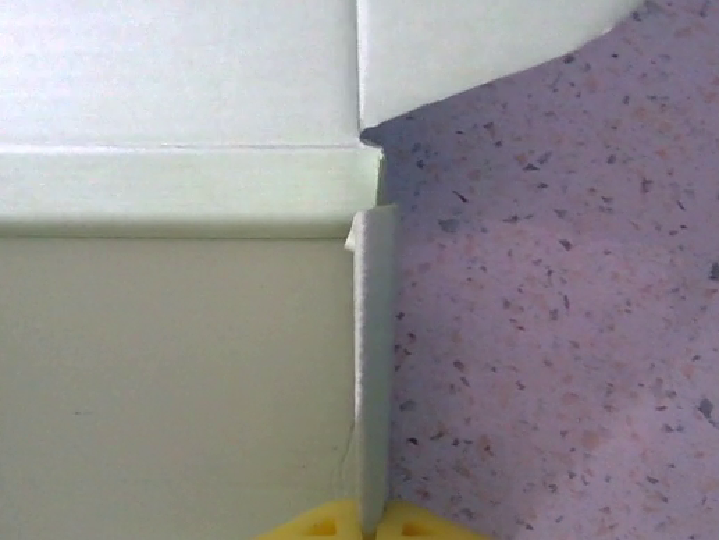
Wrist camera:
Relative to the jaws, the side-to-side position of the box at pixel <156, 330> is 0.050 meters to the left.
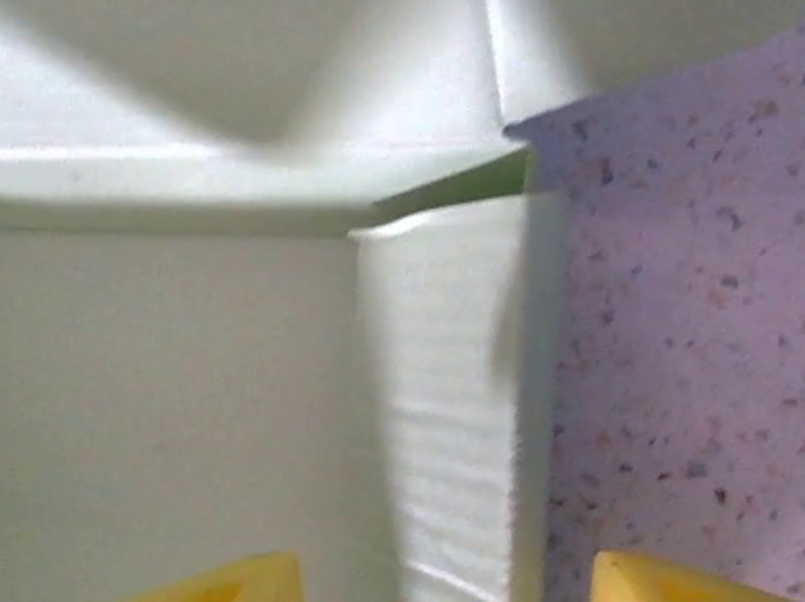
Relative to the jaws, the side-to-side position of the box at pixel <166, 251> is 0.052 meters to the left.
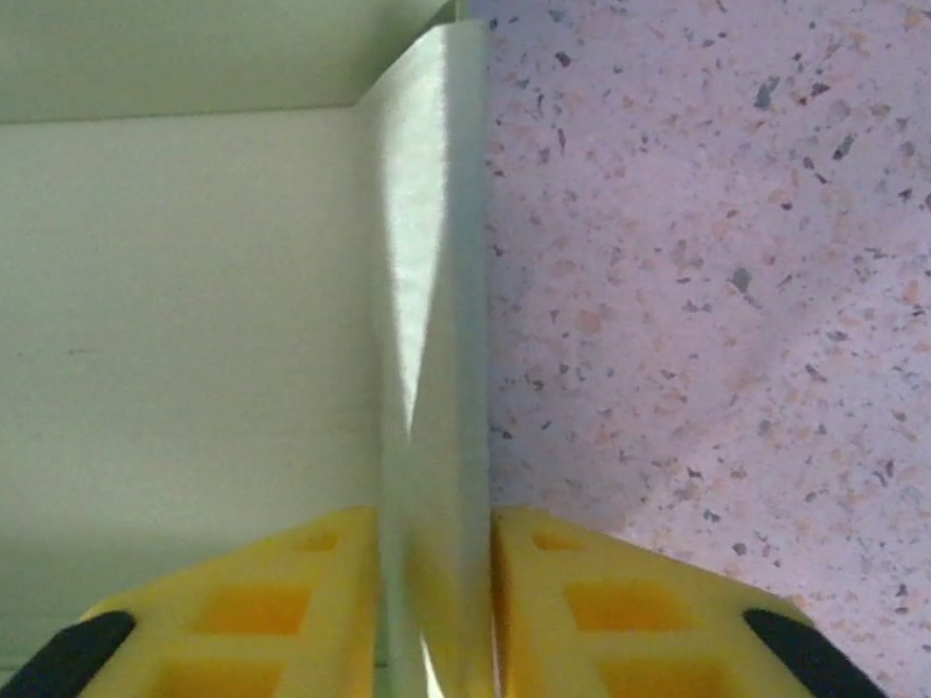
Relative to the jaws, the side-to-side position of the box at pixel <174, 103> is 0.042 meters to the left.
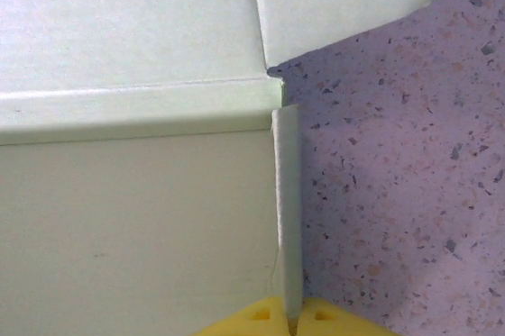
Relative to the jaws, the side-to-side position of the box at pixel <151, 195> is 0.051 meters to the left.
